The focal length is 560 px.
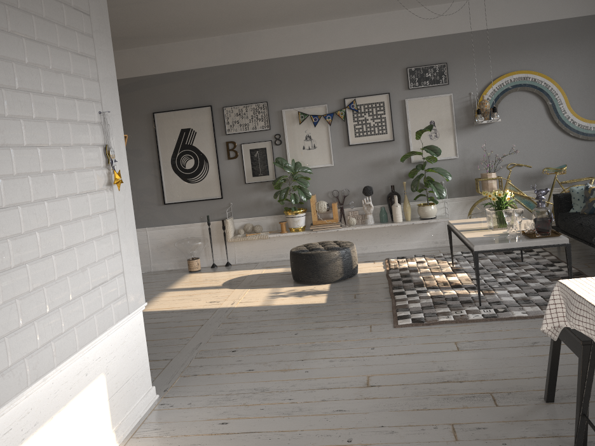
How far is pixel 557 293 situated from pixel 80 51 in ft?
8.31

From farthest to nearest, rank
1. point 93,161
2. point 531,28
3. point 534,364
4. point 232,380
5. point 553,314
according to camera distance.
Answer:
point 531,28
point 232,380
point 534,364
point 93,161
point 553,314

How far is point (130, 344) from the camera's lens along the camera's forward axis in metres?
3.26

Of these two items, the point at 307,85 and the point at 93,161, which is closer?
the point at 93,161

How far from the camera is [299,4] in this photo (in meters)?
6.00

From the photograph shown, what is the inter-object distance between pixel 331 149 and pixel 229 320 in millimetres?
2989

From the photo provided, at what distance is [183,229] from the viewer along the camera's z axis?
298 inches

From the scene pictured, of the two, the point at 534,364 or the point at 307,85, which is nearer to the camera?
the point at 534,364

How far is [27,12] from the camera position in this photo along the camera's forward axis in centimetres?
243

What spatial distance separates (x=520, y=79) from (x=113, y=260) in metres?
5.57

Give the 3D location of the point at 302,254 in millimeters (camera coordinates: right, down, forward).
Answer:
(56, 325, 5905)

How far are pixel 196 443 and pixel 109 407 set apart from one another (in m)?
0.49

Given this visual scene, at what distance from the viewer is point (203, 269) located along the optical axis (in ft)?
24.3

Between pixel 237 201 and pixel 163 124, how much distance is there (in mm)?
1418

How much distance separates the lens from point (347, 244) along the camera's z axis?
608cm

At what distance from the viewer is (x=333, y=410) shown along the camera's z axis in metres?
3.11

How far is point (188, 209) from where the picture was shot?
753cm

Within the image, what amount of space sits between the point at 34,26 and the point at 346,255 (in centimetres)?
402

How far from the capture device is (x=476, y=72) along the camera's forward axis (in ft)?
22.4

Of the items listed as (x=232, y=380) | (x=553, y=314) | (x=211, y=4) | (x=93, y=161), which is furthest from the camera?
(x=211, y=4)

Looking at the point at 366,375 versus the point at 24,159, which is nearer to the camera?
the point at 24,159

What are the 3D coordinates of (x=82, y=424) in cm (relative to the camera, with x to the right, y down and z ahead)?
(-101, 94, 270)

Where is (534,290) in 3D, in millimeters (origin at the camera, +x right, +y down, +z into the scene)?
(2001, 567, 4812)
